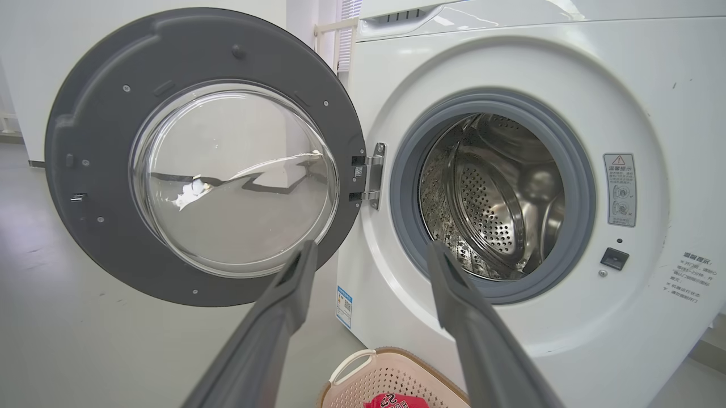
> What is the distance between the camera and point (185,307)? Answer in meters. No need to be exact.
About 0.78 m.
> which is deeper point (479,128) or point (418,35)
Point (479,128).
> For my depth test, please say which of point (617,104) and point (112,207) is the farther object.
Point (112,207).
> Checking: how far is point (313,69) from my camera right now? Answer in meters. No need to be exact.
About 0.42 m.
